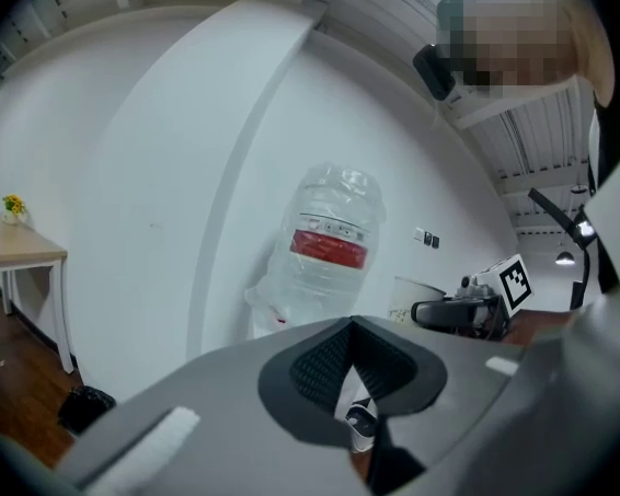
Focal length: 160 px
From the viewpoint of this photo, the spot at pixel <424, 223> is forty-four inches away.
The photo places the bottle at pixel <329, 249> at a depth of fifteen inches.
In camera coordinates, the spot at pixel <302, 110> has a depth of twenty-nine inches.
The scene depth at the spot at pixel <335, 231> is fifteen inches.
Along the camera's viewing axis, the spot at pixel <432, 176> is forty-five inches out.
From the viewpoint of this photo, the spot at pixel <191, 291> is sixteen inches away.
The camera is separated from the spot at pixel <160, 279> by fourteen inches.
